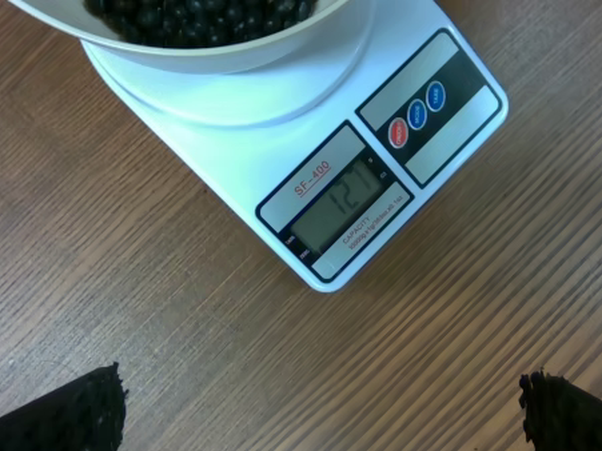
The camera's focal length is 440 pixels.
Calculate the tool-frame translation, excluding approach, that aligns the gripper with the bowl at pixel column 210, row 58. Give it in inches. left: 1.5 inches, up: 2.5 inches
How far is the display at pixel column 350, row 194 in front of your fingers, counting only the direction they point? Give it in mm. roughly 144 millimeters
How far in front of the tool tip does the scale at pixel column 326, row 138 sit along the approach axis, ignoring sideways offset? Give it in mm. roughly 151 millimeters
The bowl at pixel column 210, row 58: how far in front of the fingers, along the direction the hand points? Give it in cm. roughly 7.7 centimeters
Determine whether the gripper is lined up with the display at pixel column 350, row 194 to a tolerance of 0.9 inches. yep
